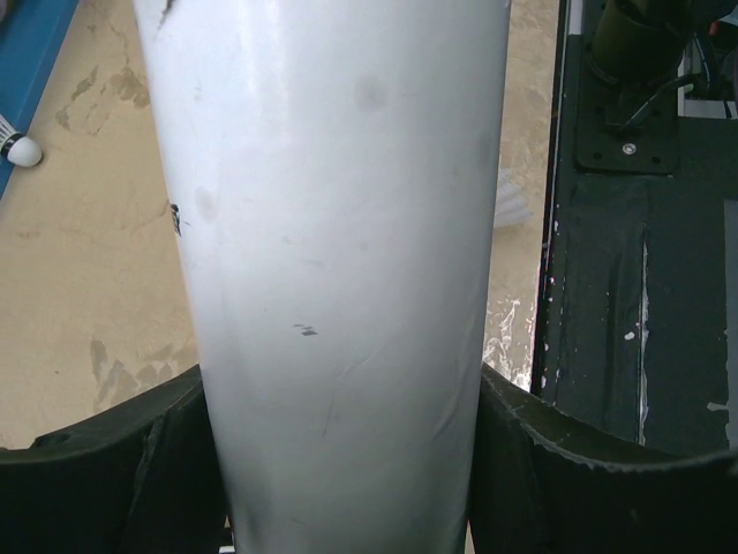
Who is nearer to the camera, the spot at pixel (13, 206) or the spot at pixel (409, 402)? the spot at pixel (409, 402)
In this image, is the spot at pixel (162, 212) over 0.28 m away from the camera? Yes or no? yes
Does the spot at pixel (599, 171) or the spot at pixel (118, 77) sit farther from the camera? the spot at pixel (118, 77)
